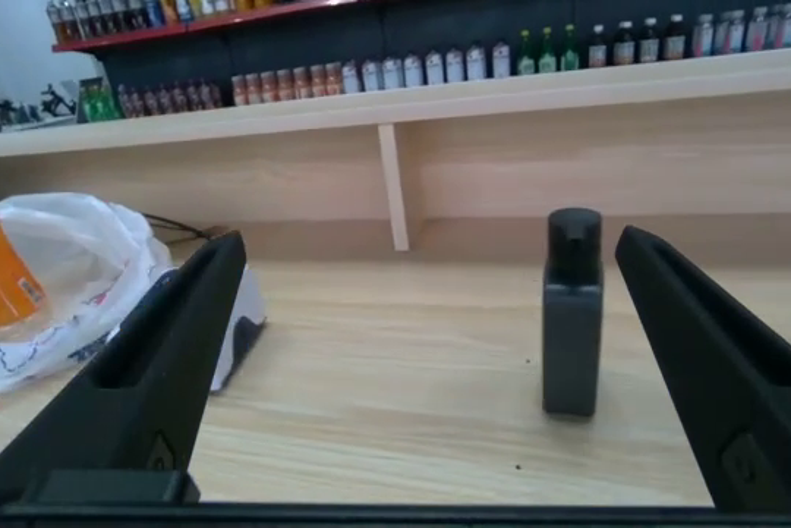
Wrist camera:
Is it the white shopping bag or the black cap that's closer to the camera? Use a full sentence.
The nearer to the camera, of the white shopping bag and the black cap, is the black cap.
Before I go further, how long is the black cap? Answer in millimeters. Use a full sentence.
The estimate for the length of the black cap is 44 millimetres.
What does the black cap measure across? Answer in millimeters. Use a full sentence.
A grasp on the black cap requires a jaw opening of about 29 millimetres.
